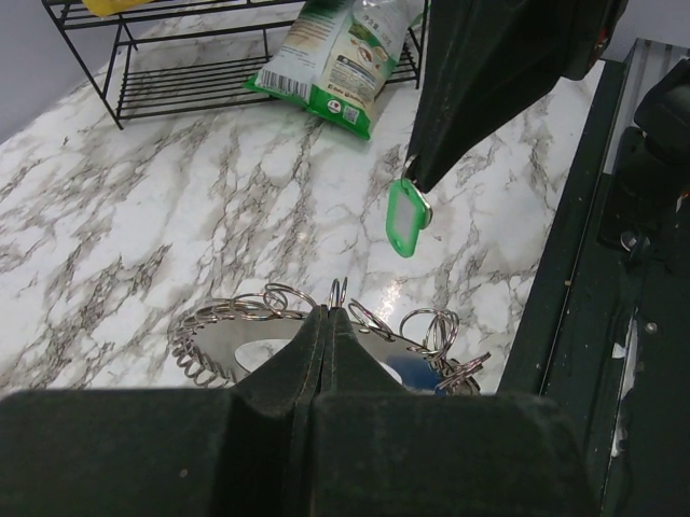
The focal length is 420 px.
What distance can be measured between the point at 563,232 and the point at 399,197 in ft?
1.14

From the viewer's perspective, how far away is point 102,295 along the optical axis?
1.464 feet

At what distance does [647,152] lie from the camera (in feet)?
1.47

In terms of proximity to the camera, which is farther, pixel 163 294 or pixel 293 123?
pixel 293 123

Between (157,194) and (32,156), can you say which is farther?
(32,156)

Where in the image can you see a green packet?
(345, 49)

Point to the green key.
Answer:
(403,218)

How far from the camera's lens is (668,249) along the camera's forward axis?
445 mm

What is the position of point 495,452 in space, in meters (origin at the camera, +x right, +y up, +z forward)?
(0.011, -0.014, 0.030)

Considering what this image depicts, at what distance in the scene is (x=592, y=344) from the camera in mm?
401

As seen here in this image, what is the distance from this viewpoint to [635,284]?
16.90 inches

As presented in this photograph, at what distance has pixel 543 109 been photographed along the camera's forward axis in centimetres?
57.7

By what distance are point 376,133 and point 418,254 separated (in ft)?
0.65

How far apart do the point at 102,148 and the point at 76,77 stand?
17.6 centimetres

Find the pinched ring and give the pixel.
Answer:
[337,293]

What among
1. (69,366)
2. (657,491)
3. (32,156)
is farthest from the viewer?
(32,156)

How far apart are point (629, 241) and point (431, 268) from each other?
0.21 meters

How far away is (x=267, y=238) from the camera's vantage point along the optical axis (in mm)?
477

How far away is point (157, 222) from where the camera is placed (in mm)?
496

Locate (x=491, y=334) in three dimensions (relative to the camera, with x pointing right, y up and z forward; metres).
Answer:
(0.139, -0.069, 0.409)
